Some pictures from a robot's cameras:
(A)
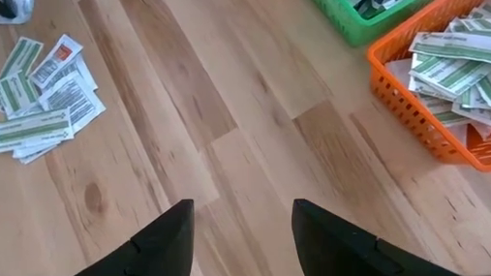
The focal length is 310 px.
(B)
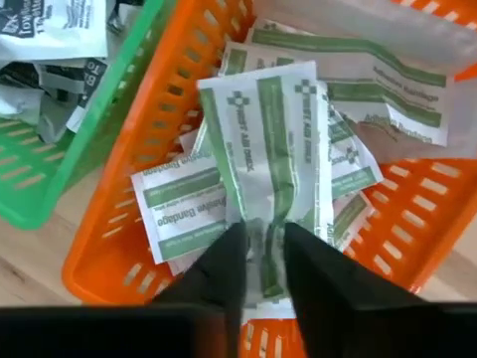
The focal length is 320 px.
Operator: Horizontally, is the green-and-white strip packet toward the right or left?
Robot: Right.
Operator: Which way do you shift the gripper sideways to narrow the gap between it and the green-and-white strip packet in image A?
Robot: Left.
